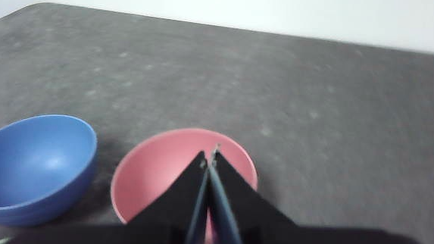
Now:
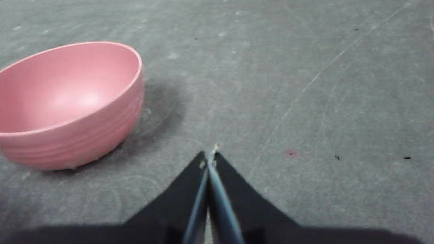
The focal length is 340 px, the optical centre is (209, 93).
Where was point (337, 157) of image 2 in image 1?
out of view
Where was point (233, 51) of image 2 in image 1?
[325, 143]
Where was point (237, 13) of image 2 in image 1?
[330, 89]
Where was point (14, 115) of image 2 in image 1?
[138, 187]
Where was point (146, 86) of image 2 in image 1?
hidden
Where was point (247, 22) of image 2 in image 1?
[340, 105]
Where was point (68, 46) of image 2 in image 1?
[188, 130]
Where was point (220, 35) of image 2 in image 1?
[312, 116]
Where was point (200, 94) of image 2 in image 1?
[292, 191]
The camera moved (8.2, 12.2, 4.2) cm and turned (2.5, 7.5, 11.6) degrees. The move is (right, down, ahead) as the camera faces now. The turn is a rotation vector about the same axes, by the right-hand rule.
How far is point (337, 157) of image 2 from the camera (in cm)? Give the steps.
Match in image 1: out of view, so can't triangulate
Estimated depth ≈ 28.5 cm
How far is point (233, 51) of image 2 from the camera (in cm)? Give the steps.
Match in image 1: (325, 143)
Lens distortion: small
Without the rotation = (325, 143) rotated by (-2.5, -7.5, -11.6) degrees = (287, 137)
Disparity in y = 137 - 51 = 86 px
Pixels from centre = 137 - 93 = 44 px
Depth = (focal length · move down - pixels from centre · move ahead) / disparity = (340 · 12.2 - 44 · 4.2) / 86 = (4148 - 184.8) / 86 = 3963.2 / 86 = 46.1 cm
